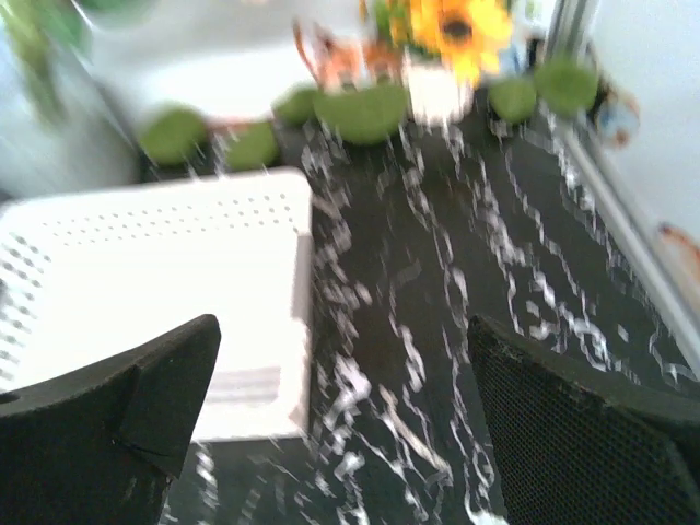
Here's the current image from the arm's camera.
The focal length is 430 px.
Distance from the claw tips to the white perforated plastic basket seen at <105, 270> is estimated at 39.1 centimetres.
